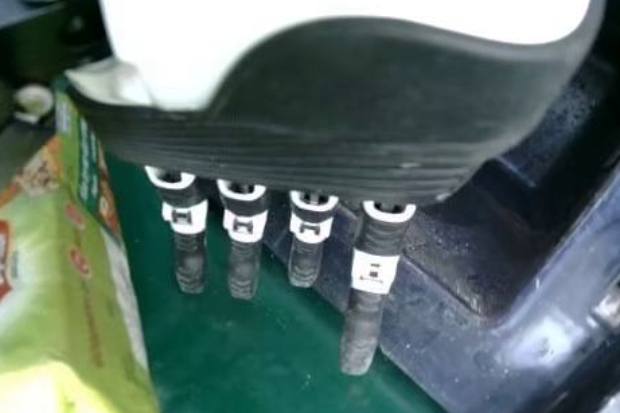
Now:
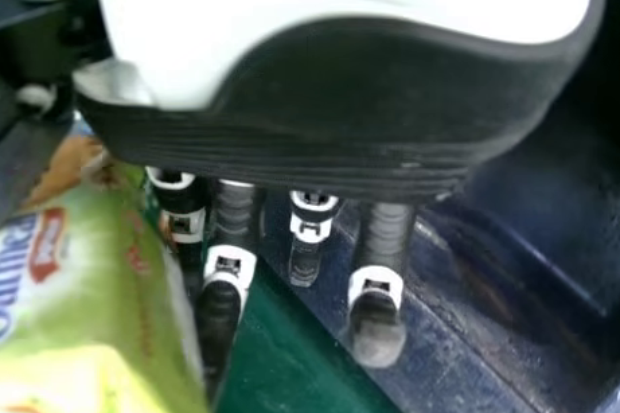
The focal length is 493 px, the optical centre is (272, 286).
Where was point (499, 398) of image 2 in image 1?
[427, 293]
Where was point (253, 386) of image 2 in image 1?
[199, 311]
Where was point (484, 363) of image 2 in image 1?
[410, 261]
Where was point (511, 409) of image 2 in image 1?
[439, 302]
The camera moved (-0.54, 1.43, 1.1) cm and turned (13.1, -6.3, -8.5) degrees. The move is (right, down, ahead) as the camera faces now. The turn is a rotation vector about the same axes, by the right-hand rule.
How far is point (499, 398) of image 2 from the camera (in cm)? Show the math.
Match in image 1: (427, 293)
Lens distortion: too large to triangulate
Depth by eye ≈ 16.6 cm
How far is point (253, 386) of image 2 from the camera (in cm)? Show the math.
Match in image 1: (199, 311)
Lens distortion: small
With the camera's turn undone = (199, 311) rotated by (-13.1, 6.3, 8.5) degrees = (241, 419)
Shift in y = 419 - 386 = 33 px
Pixels from centre = 419 - 286 = 133 px
Depth = (focal length * move down - pixels from centre * move ahead) / shift = (493 * 1.43 - 133 * 1.1) / 33 = (704.99 - 146.3) / 33 = 558.69 / 33 = 16.9 cm
